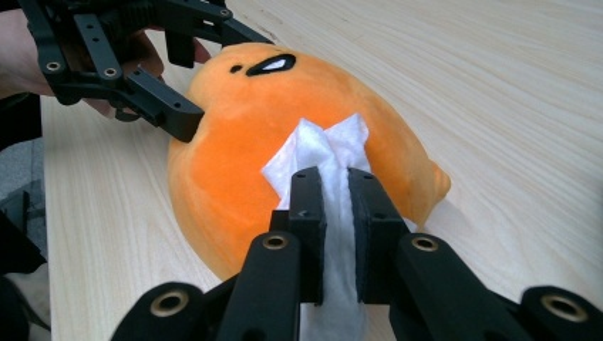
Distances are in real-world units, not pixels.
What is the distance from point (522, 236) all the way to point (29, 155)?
5.899 ft

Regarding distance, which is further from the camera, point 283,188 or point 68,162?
point 68,162

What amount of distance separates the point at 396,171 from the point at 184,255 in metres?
0.145

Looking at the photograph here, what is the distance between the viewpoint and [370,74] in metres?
0.289

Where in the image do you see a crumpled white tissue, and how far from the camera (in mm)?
(323, 152), 102 mm

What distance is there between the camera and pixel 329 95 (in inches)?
5.10

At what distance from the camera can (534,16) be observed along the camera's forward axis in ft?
1.021

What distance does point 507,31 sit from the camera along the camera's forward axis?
0.301 m

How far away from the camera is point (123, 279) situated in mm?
192

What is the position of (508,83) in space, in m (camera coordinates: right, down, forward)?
(0.172, -0.073, 0.254)

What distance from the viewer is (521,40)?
0.289 metres

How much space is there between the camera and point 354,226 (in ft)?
0.280

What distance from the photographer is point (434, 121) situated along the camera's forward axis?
239 mm

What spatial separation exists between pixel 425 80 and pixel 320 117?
0.187 m

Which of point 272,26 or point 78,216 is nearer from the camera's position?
point 78,216

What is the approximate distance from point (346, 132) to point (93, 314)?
18.3 cm

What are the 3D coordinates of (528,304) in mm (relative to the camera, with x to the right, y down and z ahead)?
(39, 23, 53)

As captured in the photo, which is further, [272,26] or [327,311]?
[272,26]
